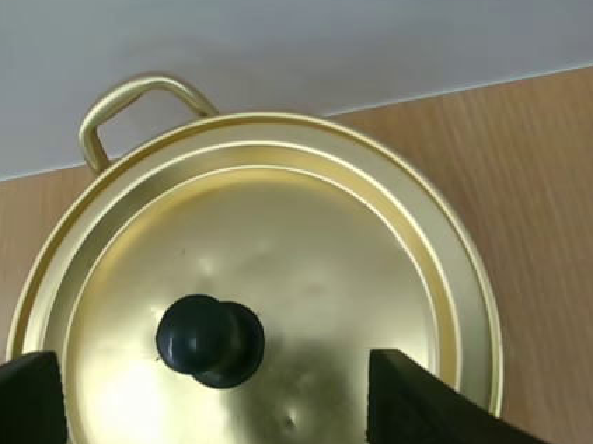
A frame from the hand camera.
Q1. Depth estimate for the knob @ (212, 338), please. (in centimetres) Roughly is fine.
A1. 15 cm.

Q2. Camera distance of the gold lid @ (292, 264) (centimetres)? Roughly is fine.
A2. 19 cm.

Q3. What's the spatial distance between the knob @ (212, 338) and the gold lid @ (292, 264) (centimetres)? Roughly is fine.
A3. 4 cm.

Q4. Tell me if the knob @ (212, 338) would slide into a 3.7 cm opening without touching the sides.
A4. Yes.

